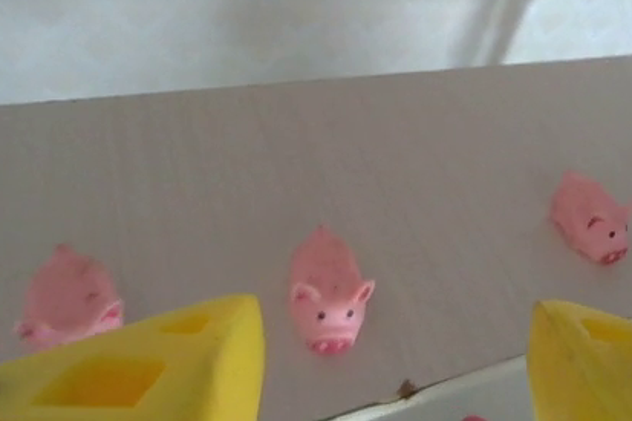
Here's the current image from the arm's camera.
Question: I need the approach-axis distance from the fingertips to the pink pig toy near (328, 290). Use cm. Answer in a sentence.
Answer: The approach depth from the fingertips to the pink pig toy near (328, 290) is about 10.5 cm.

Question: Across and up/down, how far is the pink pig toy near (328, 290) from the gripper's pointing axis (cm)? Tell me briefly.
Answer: Move the gripper 2.8 cm left and 9.1 cm down.

